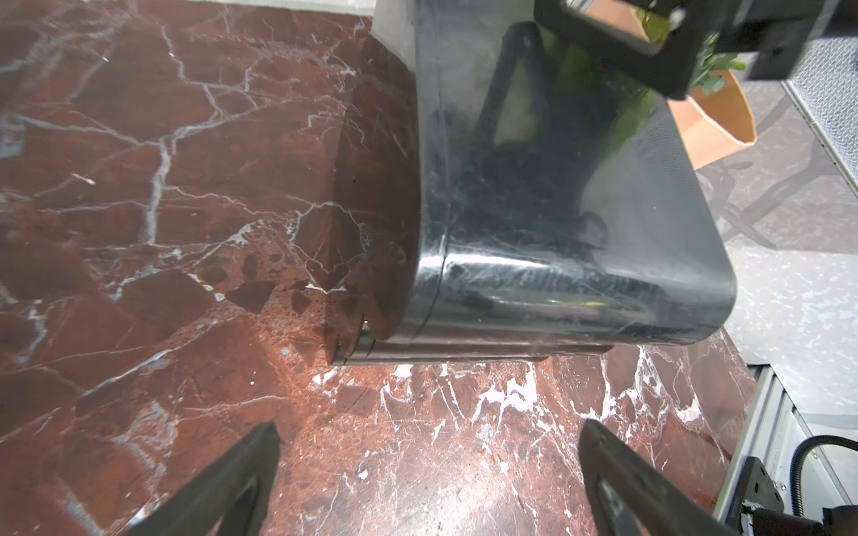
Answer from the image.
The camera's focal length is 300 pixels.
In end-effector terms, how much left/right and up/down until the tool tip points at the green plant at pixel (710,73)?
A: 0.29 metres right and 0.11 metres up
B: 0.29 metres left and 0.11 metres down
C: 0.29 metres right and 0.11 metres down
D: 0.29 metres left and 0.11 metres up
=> A: 0.29 metres right and 0.11 metres up
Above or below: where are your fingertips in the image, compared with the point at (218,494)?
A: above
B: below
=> A: above
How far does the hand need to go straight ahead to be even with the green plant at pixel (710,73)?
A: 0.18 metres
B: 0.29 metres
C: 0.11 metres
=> B: 0.29 metres
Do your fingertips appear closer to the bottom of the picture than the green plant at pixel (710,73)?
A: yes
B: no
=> A: yes
